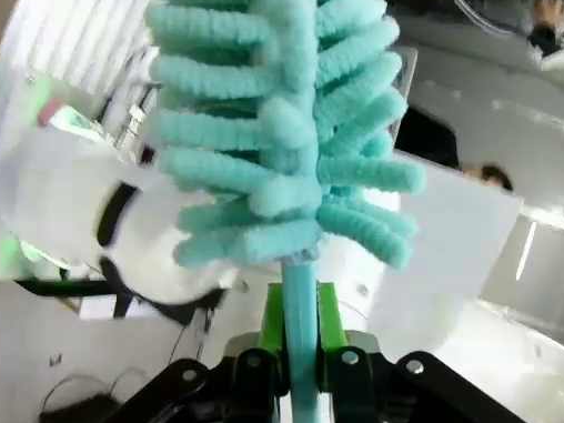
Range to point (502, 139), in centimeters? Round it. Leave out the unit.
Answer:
223
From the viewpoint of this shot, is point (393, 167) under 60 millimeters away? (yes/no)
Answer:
no
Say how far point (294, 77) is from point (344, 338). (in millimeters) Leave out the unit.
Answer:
75
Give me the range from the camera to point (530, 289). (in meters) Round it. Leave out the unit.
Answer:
2.10
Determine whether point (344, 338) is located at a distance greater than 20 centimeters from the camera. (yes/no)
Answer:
no
